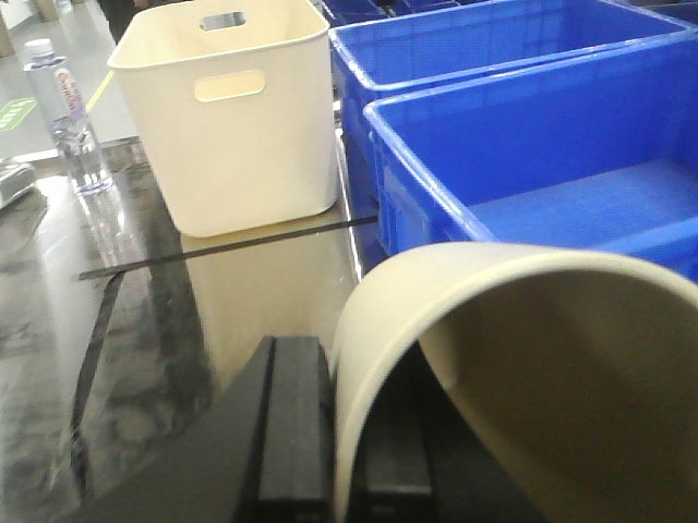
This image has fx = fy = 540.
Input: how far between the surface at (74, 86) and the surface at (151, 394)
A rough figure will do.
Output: Approximately 0.49 meters
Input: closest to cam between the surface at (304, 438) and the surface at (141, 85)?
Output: The surface at (304, 438)
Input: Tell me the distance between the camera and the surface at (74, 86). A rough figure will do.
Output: Approximately 0.76 meters
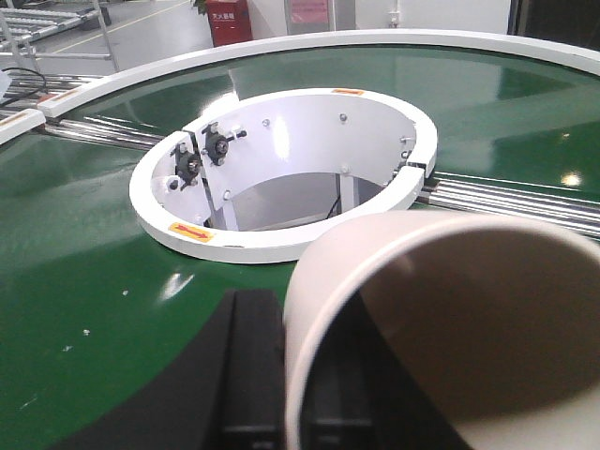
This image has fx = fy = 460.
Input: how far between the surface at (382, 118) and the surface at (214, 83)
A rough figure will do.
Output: Approximately 0.59 meters
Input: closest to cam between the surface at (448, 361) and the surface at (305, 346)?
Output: The surface at (305, 346)
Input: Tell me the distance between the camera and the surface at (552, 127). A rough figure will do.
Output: Approximately 0.94 meters
